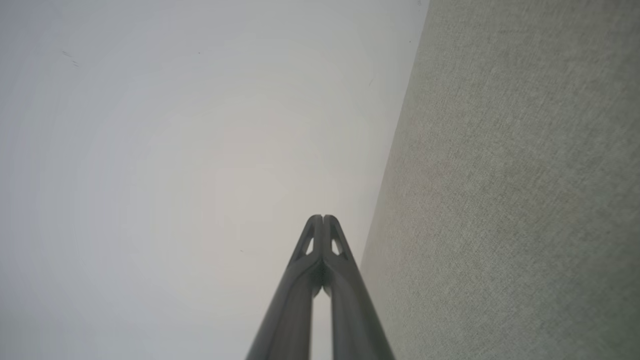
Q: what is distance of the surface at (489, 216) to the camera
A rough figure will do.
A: approximately 17 centimetres
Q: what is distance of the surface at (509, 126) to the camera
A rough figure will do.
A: approximately 15 centimetres
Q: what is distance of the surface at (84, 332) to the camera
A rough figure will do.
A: approximately 68 centimetres
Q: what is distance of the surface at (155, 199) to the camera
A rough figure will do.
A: approximately 55 centimetres
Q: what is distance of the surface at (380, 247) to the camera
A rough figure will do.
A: approximately 39 centimetres
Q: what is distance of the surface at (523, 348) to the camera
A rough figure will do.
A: approximately 14 centimetres
